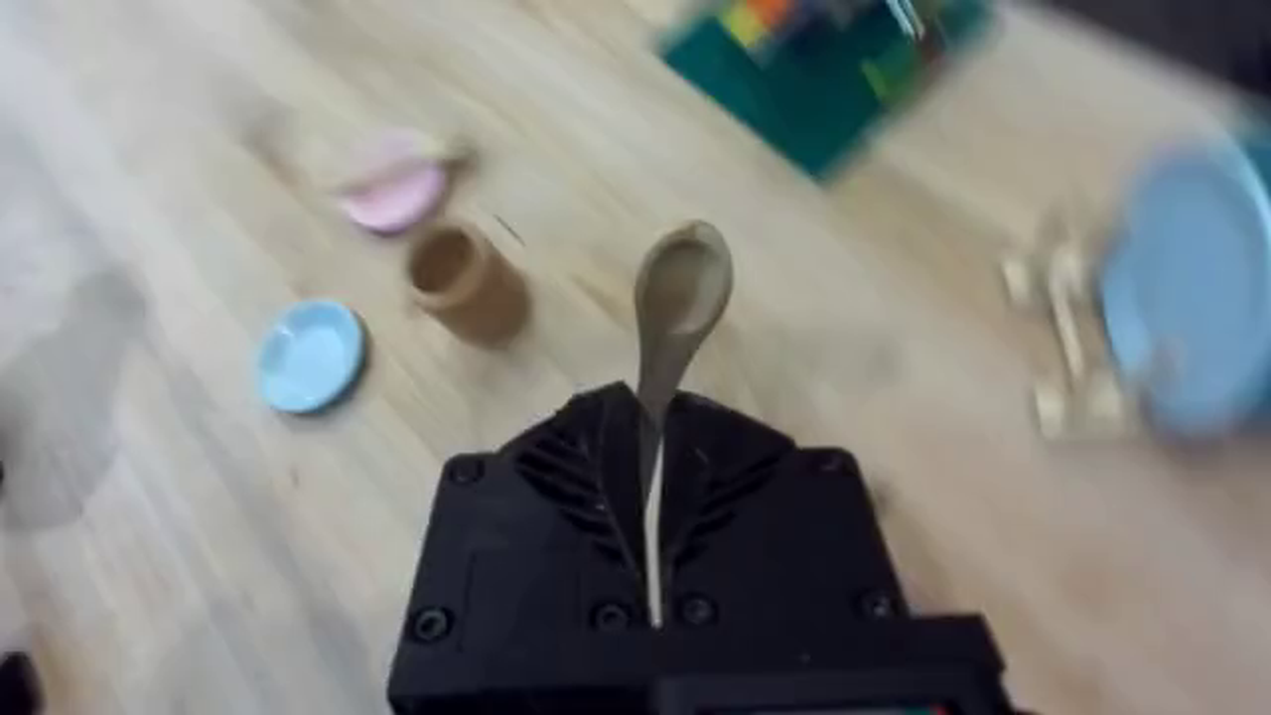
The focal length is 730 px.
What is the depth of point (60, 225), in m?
0.599
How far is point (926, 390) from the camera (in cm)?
39.0
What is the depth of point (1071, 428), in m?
0.367
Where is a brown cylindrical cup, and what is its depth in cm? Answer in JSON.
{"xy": [469, 290], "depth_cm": 41.8}
